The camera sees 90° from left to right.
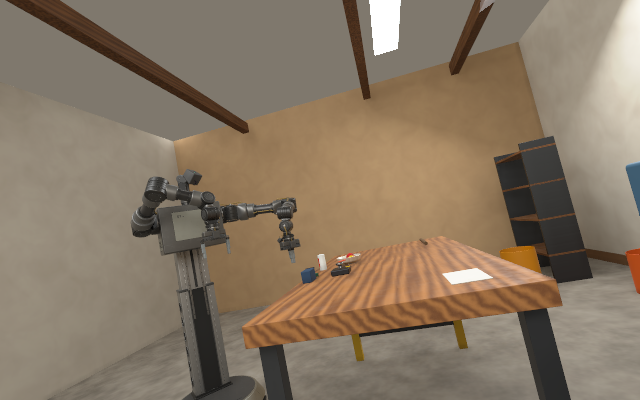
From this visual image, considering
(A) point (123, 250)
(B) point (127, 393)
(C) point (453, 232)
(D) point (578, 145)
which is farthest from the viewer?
(C) point (453, 232)

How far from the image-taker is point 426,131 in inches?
201.26

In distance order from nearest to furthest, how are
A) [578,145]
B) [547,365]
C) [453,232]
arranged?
[547,365], [578,145], [453,232]

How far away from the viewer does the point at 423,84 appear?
515.7 centimetres

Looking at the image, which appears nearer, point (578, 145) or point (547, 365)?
point (547, 365)

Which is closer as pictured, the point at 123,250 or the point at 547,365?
the point at 547,365

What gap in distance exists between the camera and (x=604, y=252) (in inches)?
155.68

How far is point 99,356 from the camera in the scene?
3761 mm

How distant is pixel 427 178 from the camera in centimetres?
507.5

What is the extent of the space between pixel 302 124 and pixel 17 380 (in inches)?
184.33

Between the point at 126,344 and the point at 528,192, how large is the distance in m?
5.74

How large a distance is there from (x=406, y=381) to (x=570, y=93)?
4.01 m

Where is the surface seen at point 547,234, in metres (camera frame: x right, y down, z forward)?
(2.522, 0.382, 3.535)

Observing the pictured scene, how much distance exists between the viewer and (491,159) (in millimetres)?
4891

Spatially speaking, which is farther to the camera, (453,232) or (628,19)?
(453,232)

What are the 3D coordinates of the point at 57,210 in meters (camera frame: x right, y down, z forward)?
(-3.010, 0.120, 3.657)

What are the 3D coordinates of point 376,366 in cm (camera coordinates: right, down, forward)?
(42.9, 126.3, 241.9)

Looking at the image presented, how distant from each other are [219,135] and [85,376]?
399.3 cm

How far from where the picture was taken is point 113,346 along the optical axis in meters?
3.96

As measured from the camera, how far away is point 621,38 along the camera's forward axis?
9.938 ft

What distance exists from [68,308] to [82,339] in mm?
397

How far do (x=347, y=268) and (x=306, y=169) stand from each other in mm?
3999

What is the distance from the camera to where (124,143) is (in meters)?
4.87
